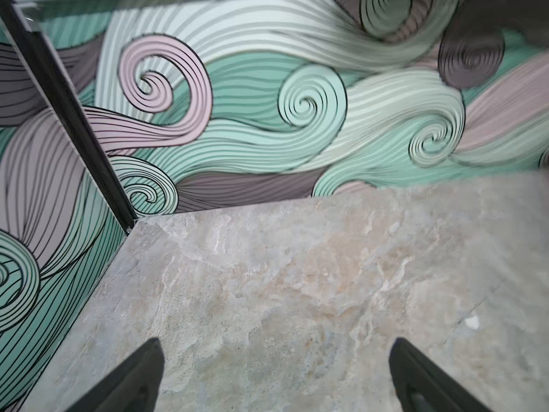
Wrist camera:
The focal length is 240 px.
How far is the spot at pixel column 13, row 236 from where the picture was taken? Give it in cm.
34.1cm
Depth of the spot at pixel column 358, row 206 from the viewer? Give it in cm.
50.6cm
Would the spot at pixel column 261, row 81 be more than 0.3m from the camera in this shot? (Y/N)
Y
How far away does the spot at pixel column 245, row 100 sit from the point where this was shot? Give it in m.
0.473m
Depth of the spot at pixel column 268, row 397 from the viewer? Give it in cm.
25.6cm
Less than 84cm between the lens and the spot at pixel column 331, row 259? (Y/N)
Y
